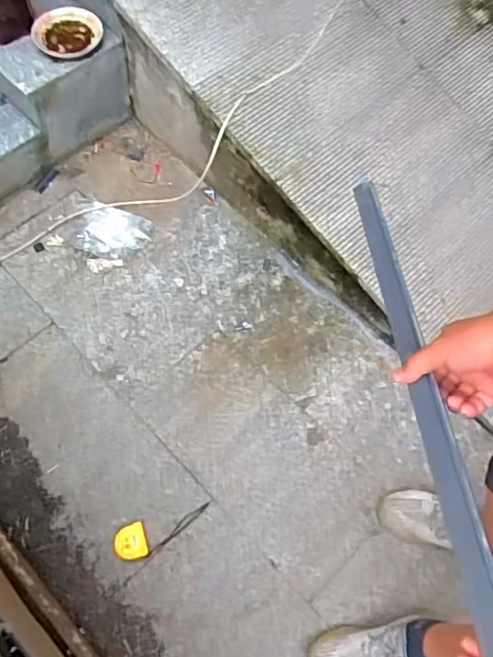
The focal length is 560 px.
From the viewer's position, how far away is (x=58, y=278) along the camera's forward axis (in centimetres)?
148.4

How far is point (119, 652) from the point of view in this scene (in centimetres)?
110.4

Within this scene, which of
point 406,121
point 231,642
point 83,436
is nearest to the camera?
point 231,642

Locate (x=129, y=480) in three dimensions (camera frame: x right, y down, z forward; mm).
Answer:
(-260, 337, 1247)

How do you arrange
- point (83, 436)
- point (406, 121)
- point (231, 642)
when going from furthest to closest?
point (406, 121), point (83, 436), point (231, 642)

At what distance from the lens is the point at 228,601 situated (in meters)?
1.15

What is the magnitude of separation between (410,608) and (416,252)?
78.9 centimetres

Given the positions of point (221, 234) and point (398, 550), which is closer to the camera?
point (398, 550)

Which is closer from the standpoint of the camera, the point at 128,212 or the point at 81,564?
the point at 81,564

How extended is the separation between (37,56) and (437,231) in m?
1.13

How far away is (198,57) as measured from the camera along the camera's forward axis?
4.549 ft

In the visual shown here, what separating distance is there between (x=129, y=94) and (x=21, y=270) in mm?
617

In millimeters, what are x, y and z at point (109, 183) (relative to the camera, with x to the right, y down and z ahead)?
(-404, -427, 1649)

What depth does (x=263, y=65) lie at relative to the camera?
1425 millimetres

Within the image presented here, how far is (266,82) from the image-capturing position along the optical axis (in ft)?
4.64

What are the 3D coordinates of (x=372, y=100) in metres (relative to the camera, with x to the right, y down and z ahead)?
(0.328, -0.595, 1.468)

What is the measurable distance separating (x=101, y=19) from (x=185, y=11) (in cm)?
25.7

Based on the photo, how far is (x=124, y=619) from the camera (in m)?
1.13

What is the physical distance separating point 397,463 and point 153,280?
757 mm

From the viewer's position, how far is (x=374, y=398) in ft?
4.40

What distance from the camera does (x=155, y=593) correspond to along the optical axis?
1.15 m

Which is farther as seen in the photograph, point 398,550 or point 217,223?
point 217,223

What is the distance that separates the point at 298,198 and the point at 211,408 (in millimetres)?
537
